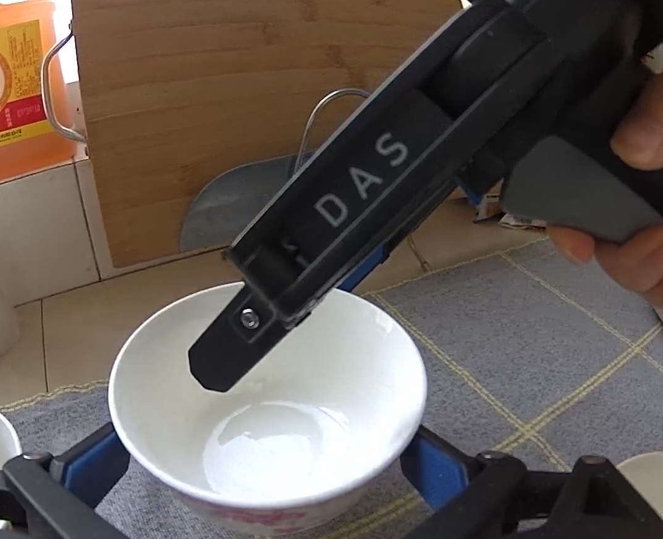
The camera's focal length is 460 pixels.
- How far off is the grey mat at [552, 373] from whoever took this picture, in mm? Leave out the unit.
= 282
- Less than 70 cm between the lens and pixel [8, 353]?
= Yes.
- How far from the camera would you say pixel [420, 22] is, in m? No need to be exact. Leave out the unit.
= 0.38
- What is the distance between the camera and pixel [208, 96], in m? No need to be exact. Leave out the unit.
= 0.29
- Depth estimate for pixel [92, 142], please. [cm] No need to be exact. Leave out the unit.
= 26
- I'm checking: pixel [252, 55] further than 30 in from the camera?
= No.
